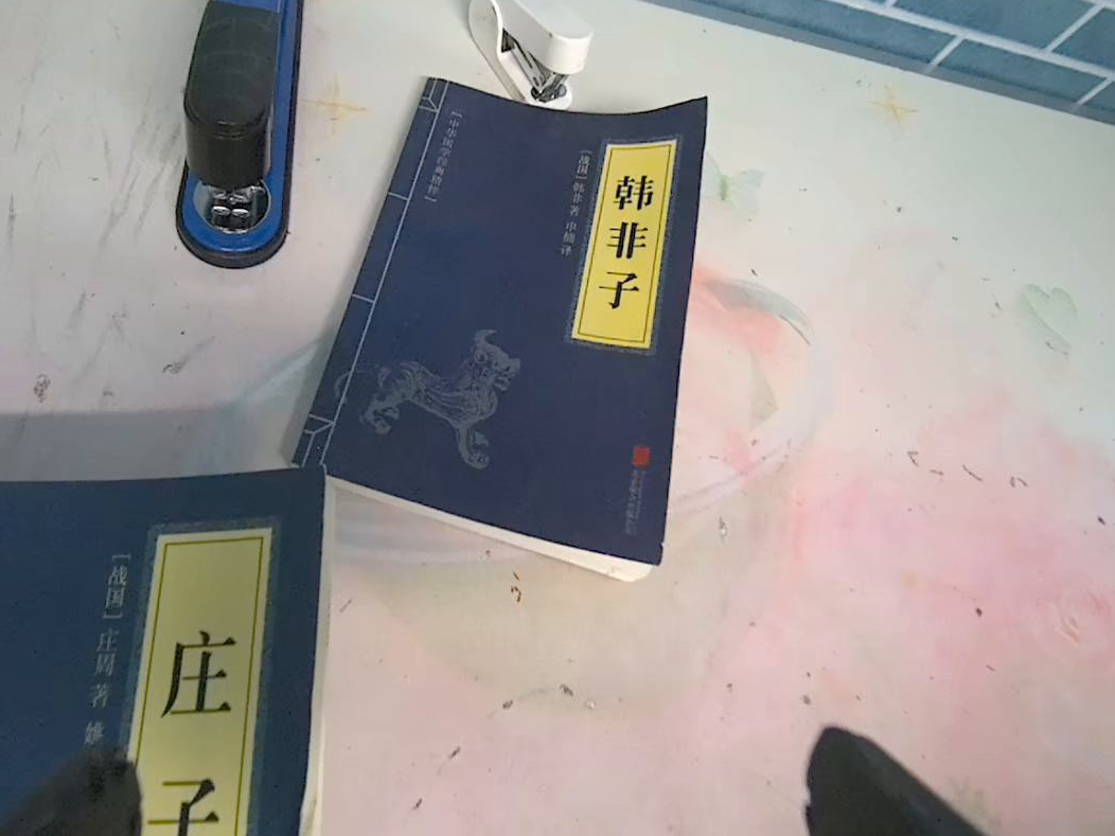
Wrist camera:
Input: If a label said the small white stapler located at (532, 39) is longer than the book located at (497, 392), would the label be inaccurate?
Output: yes
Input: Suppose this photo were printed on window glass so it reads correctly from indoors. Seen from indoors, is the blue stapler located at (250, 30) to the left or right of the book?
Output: left
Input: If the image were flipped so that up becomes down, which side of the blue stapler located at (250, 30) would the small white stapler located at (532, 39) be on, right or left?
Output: right
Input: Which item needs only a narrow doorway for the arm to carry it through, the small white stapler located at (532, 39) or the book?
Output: the small white stapler
